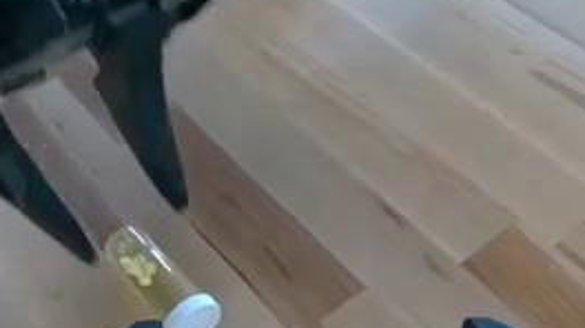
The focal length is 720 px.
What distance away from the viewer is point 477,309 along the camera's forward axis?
33.5 cm

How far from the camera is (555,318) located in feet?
1.092

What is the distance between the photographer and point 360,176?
0.389 metres

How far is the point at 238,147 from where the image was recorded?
40.3 centimetres

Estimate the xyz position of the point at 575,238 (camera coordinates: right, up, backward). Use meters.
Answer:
(0.141, -0.038, -0.364)

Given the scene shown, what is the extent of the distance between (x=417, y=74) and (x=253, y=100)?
0.101 m

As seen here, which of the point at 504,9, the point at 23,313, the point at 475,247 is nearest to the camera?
the point at 23,313

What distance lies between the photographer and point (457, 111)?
424mm

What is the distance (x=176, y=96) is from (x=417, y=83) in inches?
5.69

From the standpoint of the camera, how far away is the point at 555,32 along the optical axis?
1.552 feet

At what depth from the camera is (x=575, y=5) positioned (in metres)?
0.493

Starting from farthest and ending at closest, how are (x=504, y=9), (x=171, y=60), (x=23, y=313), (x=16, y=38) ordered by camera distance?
(x=504, y=9) > (x=171, y=60) > (x=23, y=313) > (x=16, y=38)

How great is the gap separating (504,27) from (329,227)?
0.200m

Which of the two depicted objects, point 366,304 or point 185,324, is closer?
point 185,324

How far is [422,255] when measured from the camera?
35.4 centimetres

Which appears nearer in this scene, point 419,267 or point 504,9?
point 419,267

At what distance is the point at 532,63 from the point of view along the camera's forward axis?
1.486 ft

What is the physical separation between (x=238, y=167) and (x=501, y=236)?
142 mm

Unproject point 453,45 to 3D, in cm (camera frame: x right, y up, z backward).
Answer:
(10.0, 7.3, -46.4)

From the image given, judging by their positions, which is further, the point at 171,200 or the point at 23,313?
the point at 23,313

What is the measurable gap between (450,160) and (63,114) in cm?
22.3

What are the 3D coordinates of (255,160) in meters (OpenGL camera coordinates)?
(-0.020, 0.001, -0.395)
